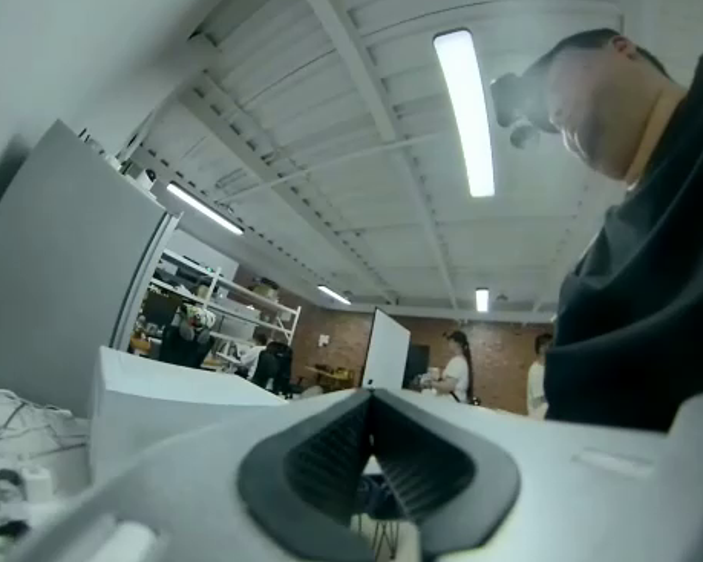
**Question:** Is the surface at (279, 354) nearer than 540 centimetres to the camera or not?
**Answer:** Yes

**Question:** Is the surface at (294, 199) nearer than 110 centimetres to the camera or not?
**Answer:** No

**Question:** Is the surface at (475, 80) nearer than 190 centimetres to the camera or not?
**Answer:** Yes

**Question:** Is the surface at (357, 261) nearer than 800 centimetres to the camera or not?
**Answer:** Yes

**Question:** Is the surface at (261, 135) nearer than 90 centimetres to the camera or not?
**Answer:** No

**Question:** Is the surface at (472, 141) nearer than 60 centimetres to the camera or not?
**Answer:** No

